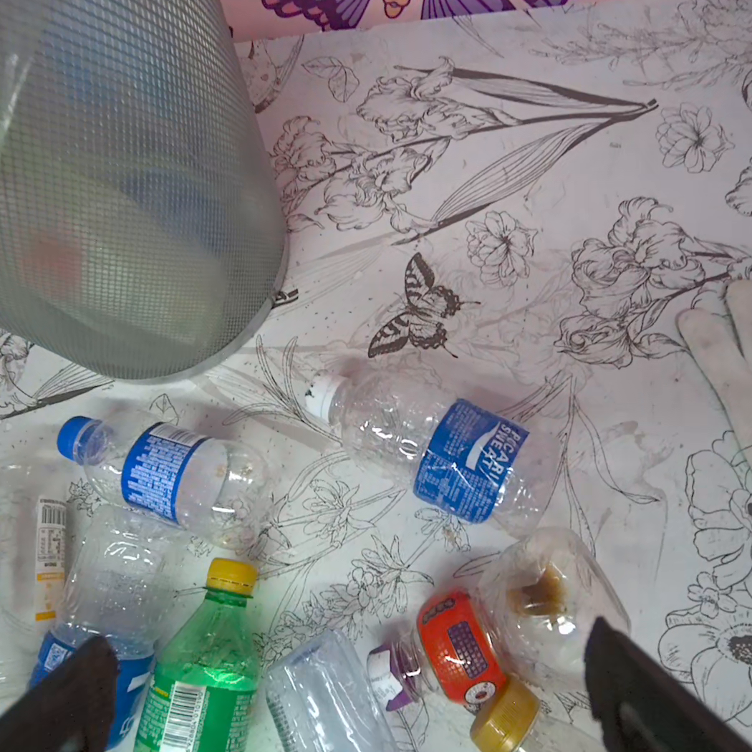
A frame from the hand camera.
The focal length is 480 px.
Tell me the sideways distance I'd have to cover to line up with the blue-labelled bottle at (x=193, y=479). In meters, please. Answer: left 0.099 m
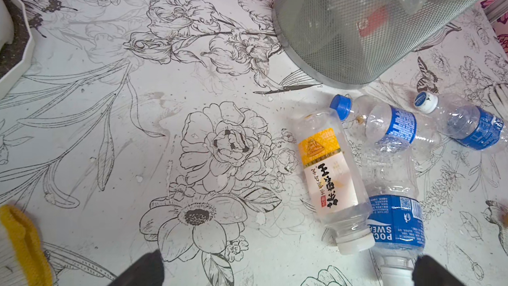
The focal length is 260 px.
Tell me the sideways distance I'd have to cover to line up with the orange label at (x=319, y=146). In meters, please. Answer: right 0.036 m
